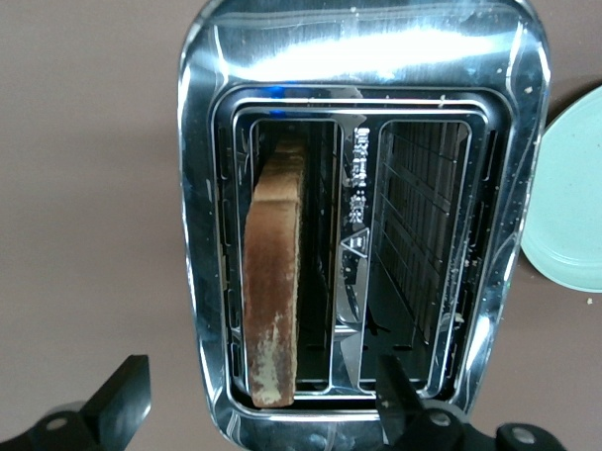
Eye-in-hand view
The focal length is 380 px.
Moving the toaster toward the green plate @ 563,224: is that a move to the left or to the right in this view? right
If the gripper picked up the toaster, would it bring it closer to the camera or farther from the camera to place it at the green plate @ 563,224? farther
Should the gripper be moved down or up in the picture so that it moves away from the green plate @ 563,224? down
which way does the green plate @ 563,224 move in the image to get to the toaster, up or down? up
